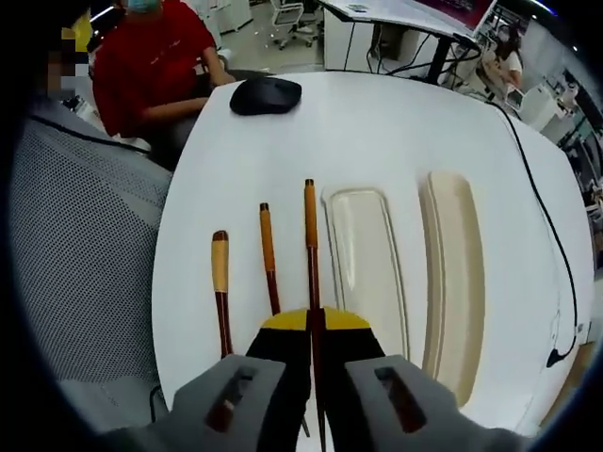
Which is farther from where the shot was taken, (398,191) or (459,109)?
(459,109)

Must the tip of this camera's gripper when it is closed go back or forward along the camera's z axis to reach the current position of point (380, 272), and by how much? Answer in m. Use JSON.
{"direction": "forward", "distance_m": 0.026}

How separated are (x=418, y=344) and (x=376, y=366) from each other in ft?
0.38

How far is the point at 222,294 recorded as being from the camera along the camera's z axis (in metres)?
0.15

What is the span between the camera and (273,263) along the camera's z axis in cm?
15.8

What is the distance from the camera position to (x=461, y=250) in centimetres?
14.8

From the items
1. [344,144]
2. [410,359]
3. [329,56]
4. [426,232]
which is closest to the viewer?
[410,359]

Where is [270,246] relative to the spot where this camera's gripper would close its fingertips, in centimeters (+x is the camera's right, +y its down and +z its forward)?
(-4.6, -3.3, 3.5)

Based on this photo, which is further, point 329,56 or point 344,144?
point 329,56

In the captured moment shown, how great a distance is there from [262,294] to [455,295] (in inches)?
6.72

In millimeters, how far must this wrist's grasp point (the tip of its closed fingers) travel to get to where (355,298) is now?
31

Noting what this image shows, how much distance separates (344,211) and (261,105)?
0.17 meters

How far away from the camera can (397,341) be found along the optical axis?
5.19 inches

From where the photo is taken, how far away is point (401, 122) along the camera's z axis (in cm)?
21.2

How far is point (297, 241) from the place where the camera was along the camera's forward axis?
16.7 centimetres

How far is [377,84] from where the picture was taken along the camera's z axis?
0.805 ft

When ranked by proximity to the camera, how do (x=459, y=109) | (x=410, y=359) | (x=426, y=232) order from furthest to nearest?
(x=459, y=109), (x=426, y=232), (x=410, y=359)

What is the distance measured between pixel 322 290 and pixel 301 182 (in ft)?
0.33

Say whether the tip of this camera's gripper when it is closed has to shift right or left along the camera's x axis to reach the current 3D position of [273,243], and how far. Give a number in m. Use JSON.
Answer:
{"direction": "left", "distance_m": 0.044}

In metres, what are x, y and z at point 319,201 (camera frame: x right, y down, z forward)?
(0.007, -0.016, 0.178)

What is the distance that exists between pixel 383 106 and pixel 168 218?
0.30 metres

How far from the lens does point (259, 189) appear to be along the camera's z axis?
0.610 feet

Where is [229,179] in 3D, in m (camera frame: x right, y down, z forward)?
(-0.086, -0.042, 0.193)

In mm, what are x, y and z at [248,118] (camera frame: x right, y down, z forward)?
(-83, -132, 226)

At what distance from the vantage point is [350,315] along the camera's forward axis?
9.2 cm

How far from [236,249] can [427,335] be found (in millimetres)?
186

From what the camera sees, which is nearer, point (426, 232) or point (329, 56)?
point (426, 232)
